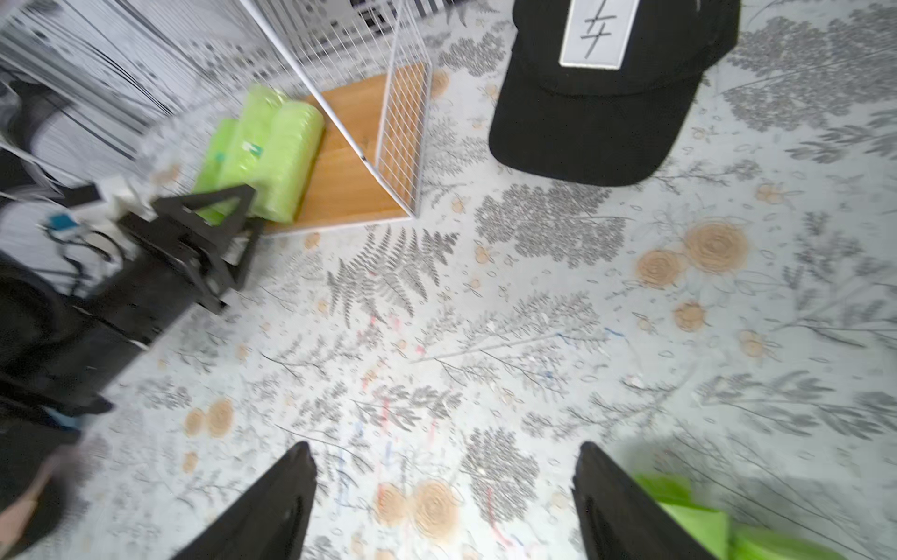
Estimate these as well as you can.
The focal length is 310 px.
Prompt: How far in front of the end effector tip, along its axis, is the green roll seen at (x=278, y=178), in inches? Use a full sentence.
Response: Along the tool axis, the green roll seen at (x=278, y=178) sits beyond the tool tip by 12.1 inches.

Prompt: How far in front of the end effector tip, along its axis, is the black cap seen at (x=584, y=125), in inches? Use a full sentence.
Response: Along the tool axis, the black cap seen at (x=584, y=125) sits beyond the tool tip by 9.4 inches.

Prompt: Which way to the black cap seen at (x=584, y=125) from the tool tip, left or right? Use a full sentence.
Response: To reach the black cap seen at (x=584, y=125), the hand has to go right.

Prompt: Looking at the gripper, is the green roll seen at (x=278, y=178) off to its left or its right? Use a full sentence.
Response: From the hand's current position, the green roll seen at (x=278, y=178) is to the left.

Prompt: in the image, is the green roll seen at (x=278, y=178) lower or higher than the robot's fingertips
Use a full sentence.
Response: In the image, the green roll seen at (x=278, y=178) appears higher than the robot's fingertips.

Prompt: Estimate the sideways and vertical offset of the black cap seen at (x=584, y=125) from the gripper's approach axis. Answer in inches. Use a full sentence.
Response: The sideways and vertical offset from the gripper's axis to the black cap seen at (x=584, y=125) is 4.7 inches to the right and 3.1 inches up.

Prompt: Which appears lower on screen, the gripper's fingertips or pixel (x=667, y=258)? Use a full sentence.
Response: In the photo, the gripper's fingertips appear lower than pixel (x=667, y=258).

